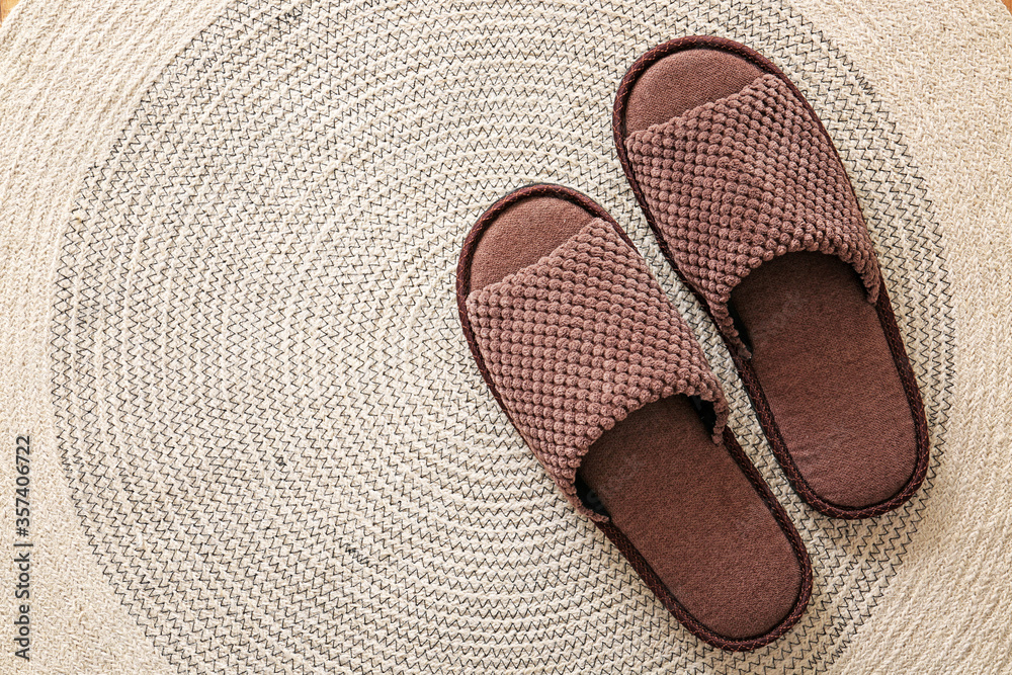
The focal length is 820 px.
Does the width of the brown slipper located at column 775, row 264 exceed 0.048 meters?
=> Yep.
length the brown slipper located at column 775, row 264 please
Round it.
=> Approximately 0.28 meters.
Before I do anything, I need to know how wide the pair of slippers located at column 650, row 361 is. Round it.
=> Approximately 0.22 meters.
How much is the distance from the brown slipper located at column 775, row 264 to the pair of slippers located at column 650, row 361? Round it.
=> Approximately 0.09 meters.
Give an estimate of the overall length of the pair of slippers located at column 650, row 361. Round it.
=> Approximately 0.32 meters.
